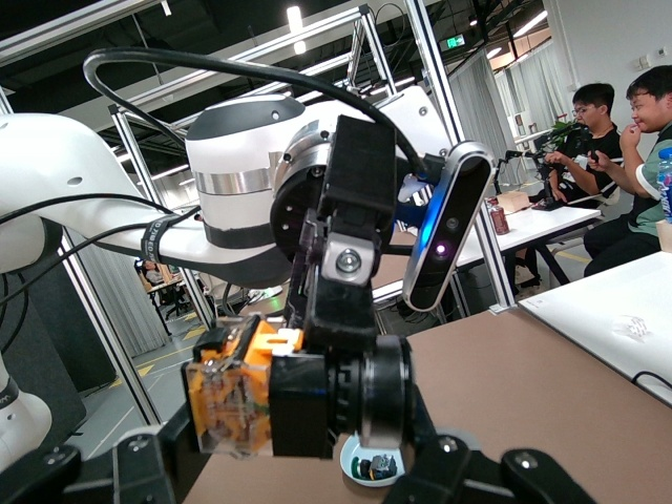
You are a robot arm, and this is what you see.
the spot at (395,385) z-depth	114 mm
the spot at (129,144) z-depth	1701 mm
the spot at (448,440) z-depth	112 mm
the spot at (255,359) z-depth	111 mm
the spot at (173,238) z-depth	381 mm
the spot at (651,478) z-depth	561 mm
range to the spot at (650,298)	1001 mm
